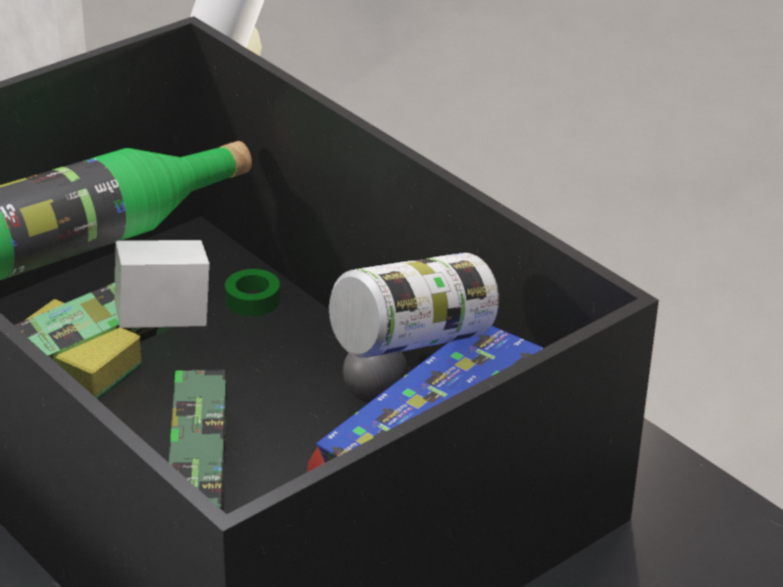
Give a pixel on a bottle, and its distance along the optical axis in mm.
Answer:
(102, 202), 1539 mm

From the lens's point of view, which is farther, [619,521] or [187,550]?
[619,521]

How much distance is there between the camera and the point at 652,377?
8.894ft

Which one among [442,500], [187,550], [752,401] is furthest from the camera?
[752,401]

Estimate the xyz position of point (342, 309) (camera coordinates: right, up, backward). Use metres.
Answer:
(-0.037, -0.012, -1.343)

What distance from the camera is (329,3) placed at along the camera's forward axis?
373.1 cm

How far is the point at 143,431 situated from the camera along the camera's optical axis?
154.1 cm

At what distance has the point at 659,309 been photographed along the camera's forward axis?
285.5 cm

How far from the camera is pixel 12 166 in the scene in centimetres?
163.6

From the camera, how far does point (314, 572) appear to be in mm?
1209

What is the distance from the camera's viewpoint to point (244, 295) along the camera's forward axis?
1676mm

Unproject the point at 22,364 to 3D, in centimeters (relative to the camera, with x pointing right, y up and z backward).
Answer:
(-26.4, -5.1, -128.4)

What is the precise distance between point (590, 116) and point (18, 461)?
2151 mm

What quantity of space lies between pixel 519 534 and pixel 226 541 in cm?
30.6

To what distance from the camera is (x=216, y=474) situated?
143.3cm

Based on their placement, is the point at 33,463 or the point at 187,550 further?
the point at 33,463

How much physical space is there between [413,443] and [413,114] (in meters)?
2.181

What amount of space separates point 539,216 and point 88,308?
61.74 inches
